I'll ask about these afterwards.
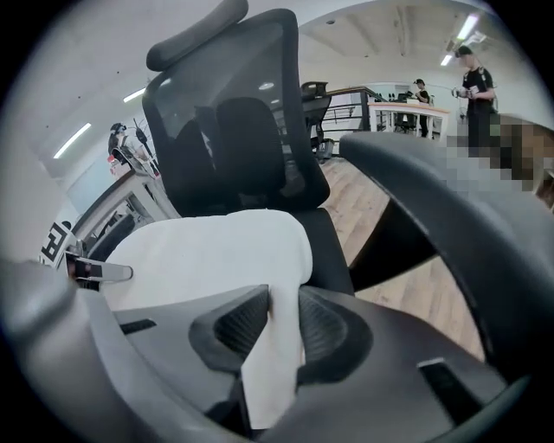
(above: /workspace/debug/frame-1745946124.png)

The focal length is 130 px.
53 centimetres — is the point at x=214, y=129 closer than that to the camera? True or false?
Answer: True.
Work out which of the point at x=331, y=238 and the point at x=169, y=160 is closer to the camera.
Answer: The point at x=331, y=238 is closest.
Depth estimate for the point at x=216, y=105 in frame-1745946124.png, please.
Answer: It's about 22.7 centimetres away.
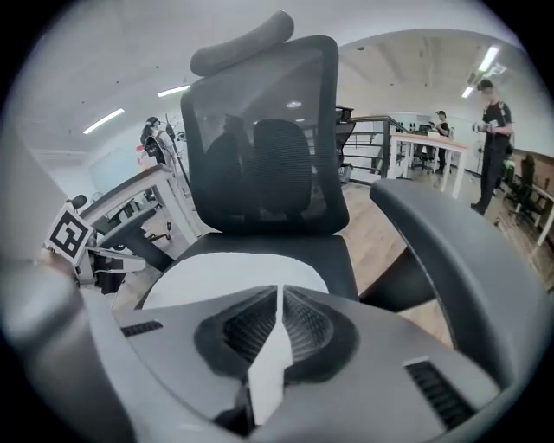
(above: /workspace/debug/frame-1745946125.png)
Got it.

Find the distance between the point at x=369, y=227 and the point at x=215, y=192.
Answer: Close to 112.4 centimetres.
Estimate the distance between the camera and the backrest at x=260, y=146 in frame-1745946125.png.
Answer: Estimated at 29.4 centimetres.
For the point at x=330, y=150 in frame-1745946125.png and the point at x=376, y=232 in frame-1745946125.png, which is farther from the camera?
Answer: Looks like the point at x=376, y=232 in frame-1745946125.png.
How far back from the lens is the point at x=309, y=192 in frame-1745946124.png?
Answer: The point at x=309, y=192 in frame-1745946124.png sits about 30.9 centimetres away.
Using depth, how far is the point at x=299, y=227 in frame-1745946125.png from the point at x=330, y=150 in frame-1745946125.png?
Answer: About 20.9 centimetres.
